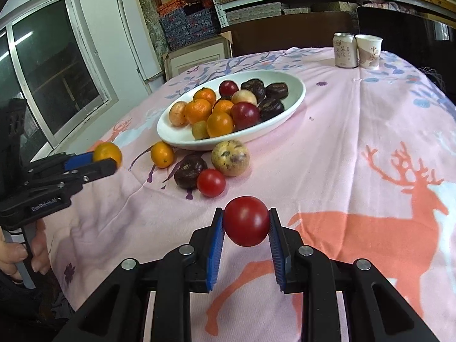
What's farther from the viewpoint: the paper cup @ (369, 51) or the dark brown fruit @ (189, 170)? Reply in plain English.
Between the paper cup @ (369, 51) and the dark brown fruit @ (189, 170), the more distant from the lens is the paper cup.
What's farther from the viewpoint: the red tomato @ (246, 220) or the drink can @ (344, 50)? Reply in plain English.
Between the red tomato @ (246, 220) and the drink can @ (344, 50), the more distant from the lens is the drink can.
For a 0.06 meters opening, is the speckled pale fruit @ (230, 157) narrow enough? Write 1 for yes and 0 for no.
1
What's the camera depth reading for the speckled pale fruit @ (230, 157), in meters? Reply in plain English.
The speckled pale fruit @ (230, 157) has a depth from the camera of 0.198 meters.
